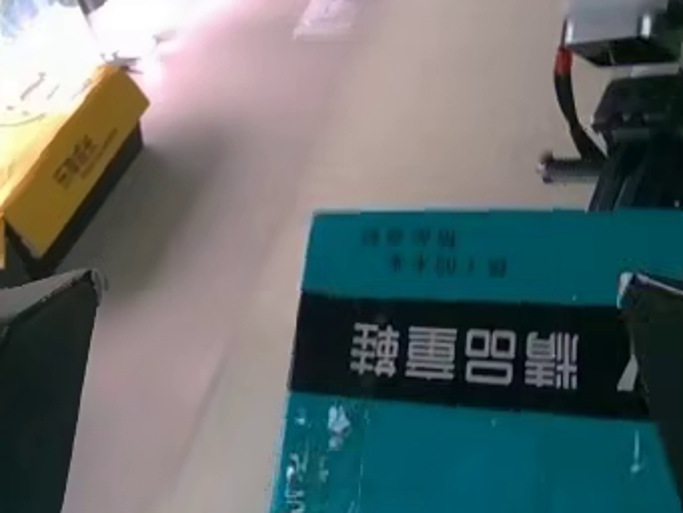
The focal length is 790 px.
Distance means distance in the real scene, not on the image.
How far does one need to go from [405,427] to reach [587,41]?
19.5 cm

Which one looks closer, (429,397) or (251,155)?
(429,397)

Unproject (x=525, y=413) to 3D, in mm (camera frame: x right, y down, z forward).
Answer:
(62, 53, 271)

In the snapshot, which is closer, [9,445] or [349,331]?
[9,445]

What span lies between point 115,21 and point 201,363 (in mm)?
430

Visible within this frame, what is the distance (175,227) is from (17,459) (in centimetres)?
50.5

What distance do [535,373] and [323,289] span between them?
8.6 cm

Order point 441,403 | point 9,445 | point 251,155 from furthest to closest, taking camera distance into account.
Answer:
point 251,155, point 441,403, point 9,445

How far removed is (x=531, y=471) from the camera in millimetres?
264

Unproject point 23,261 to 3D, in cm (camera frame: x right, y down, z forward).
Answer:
(-21.3, 0.4, 51.9)

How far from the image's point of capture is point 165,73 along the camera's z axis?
74.8cm

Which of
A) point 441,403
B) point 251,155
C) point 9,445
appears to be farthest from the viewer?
point 251,155

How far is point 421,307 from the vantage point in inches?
11.68

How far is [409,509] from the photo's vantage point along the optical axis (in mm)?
270

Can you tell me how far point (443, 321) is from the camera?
0.292m

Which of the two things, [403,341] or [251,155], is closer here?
[403,341]

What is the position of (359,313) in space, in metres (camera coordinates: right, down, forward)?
(0.006, 0.022, 0.303)

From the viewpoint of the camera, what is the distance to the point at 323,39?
2.455 ft

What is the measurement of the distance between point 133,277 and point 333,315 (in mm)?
271

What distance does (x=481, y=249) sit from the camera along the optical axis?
30.1 cm

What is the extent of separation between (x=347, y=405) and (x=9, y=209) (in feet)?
1.024

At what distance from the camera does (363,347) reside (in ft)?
0.976

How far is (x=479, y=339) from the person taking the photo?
0.286 m
